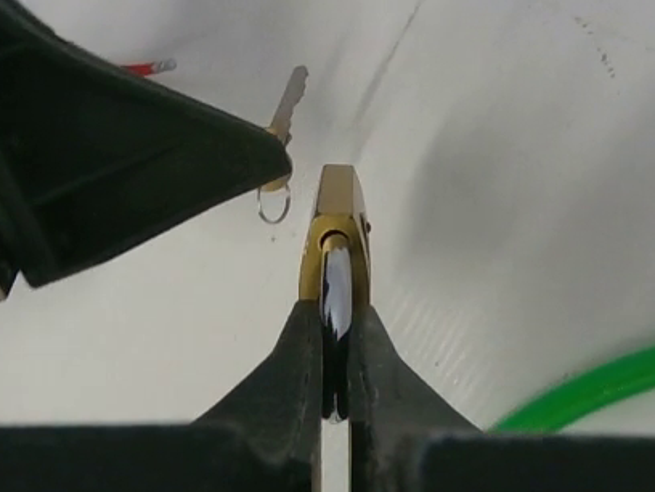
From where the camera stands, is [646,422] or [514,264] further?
[514,264]

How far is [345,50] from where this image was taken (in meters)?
0.257

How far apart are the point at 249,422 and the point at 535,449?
0.051 meters

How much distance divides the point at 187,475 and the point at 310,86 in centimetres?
24.5

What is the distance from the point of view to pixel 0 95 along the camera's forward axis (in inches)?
6.53

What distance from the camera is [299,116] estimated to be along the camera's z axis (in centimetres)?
26.7

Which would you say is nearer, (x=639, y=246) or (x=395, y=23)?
(x=639, y=246)

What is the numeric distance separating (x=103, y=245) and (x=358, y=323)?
9.9 centimetres

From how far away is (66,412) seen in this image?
0.330m

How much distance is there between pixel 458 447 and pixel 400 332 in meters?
0.205

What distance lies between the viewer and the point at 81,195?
183 millimetres

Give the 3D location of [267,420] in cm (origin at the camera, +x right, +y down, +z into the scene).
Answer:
(-0.8, 2.2, 7.9)

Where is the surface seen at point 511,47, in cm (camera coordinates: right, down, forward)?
(6.6, -7.1, 22.1)

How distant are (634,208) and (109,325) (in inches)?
9.65

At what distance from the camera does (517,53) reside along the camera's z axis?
0.721 feet

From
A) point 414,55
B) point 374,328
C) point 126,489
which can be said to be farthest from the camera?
point 414,55

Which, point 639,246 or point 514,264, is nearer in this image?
point 639,246

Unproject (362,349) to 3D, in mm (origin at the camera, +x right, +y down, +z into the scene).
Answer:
(6, 18, 109)

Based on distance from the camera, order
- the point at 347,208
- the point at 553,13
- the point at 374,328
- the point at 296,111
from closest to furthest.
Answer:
the point at 374,328
the point at 347,208
the point at 553,13
the point at 296,111

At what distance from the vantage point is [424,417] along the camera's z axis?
0.081 metres

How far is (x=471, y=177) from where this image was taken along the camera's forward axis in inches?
8.88

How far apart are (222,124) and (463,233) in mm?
93

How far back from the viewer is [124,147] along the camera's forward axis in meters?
0.186
